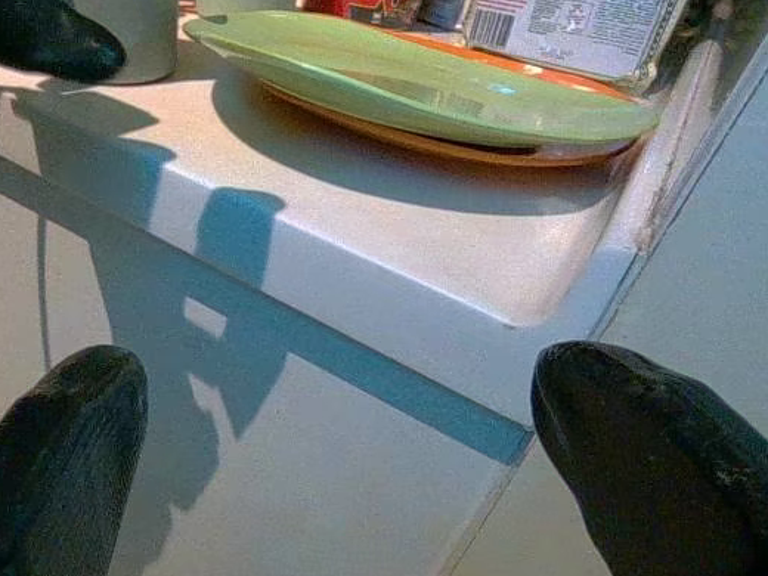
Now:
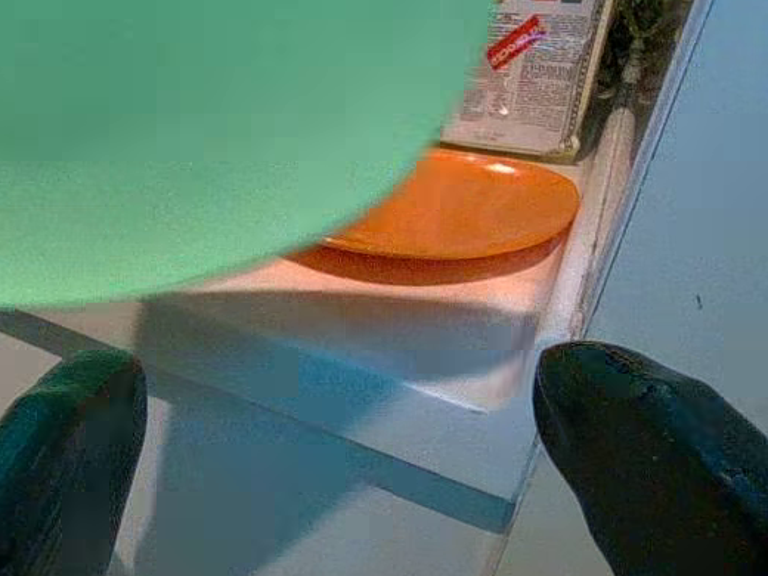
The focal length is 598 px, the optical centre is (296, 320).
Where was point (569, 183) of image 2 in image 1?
[642, 107]
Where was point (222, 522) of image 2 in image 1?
[205, 419]
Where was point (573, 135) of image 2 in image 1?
[651, 63]
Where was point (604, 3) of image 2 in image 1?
out of view
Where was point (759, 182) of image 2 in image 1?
out of view
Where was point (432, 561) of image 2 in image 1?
[422, 487]
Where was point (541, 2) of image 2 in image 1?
out of view
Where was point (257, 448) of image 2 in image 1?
[251, 342]
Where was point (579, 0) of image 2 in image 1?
out of view
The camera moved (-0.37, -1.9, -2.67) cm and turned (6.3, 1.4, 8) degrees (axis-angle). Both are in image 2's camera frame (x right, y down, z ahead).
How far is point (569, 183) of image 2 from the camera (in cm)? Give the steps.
In image 1: (642, 107)
Lens distortion: small
Corrected for the turn = (642, 107) rotated by (-6.3, -1.4, -8) degrees = (584, 138)
Parallax in y = 138 - 183 = -45 px
Pixels from centre = 138 - 320 = -182 px
Depth = (focal length · move down - pixels from centre · move ahead) / parallax = (598 · (-1.9) - (-182) · (-2.67)) / (-45) = (-1136.2 - 485.94) / (-45) = -1622.14 / (-45) = 36.0 cm
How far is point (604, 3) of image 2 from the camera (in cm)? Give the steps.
In image 1: out of view, so can't triangulate
Depth by eye ≈ 40.1 cm
